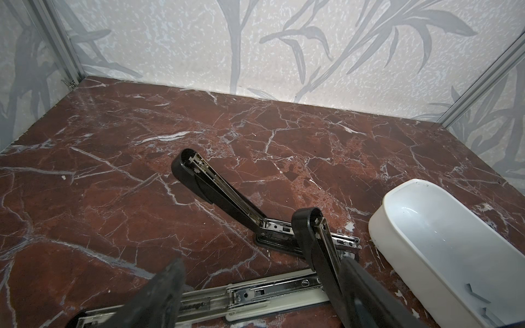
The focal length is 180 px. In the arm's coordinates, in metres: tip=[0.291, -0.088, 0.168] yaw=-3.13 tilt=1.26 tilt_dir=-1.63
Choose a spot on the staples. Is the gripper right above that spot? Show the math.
Staples: at (477, 296)
Going straight down, the gripper lands at: (231, 317)
Offset right in the image ≈ 0.368 m
Offset up in the image ≈ 0.028 m
Image right, in the arm's axes = (cos(yaw), sin(yaw)) = (cos(-3.13), sin(-3.13)) = (-1.000, -0.012)
Image up, in the arm's axes = (-sin(yaw), cos(yaw)) = (0.012, -1.000)
Move = offset right × image right + offset up × image up = 0.368 × (-1.000, -0.012) + 0.028 × (0.012, -1.000) = (-0.368, -0.032) m
Target = tip + move = (0.291, -0.088) + (-0.368, -0.032) = (-0.077, -0.120) m
Length of the move = √((-0.368)² + (-0.032)²) = 0.369 m
Lined up (within 0.02 m)? 0.369 ≥ 0.02, so no
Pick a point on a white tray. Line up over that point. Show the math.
White tray: at (398, 236)
Going straight down, the gripper lands at: (231, 317)
Offset right in the image ≈ 0.216 m
Offset up in the image ≈ 0.080 m
Image right, in the arm's axes = (cos(yaw), sin(yaw)) = (cos(-3.13), sin(-3.13)) = (-1.000, -0.012)
Image up, in the arm's axes = (-sin(yaw), cos(yaw)) = (0.012, -1.000)
Move = offset right × image right + offset up × image up = 0.216 × (-1.000, -0.012) + 0.080 × (0.012, -1.000) = (-0.215, -0.083) m
Target = tip + move = (0.291, -0.088) + (-0.215, -0.083) = (0.076, -0.171) m
Length of the move = √((-0.215)² + (-0.083)²) = 0.230 m
Lined up before moving (within 0.02 m)? 0.230 ≥ 0.02, so no
